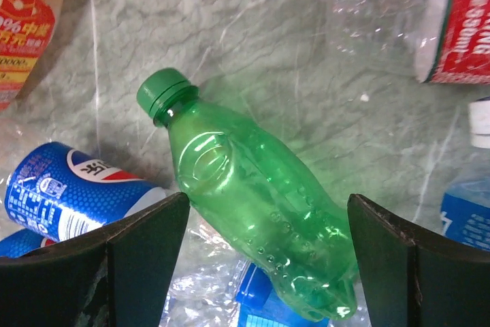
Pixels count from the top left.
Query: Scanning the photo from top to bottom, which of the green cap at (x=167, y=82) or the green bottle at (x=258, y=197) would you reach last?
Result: The green bottle.
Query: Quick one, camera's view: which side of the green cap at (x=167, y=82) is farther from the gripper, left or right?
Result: Left.
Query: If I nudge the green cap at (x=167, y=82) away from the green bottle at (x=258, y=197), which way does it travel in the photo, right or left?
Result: Left.
